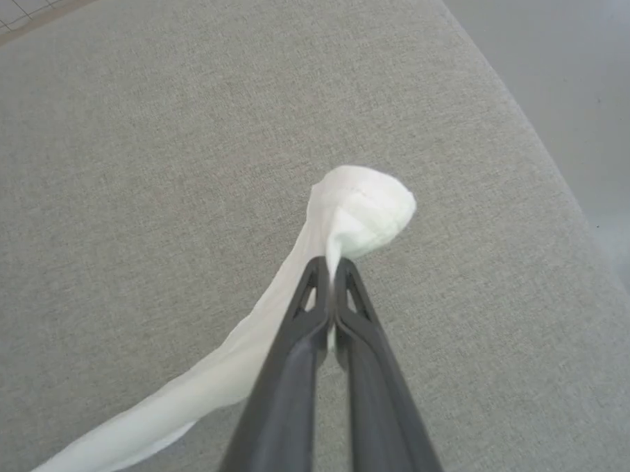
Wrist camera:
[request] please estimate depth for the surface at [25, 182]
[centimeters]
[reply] 22.6 centimeters
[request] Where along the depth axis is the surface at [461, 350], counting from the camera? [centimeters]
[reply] 18.4 centimeters
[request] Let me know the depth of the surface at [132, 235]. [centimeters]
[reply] 20.8 centimeters
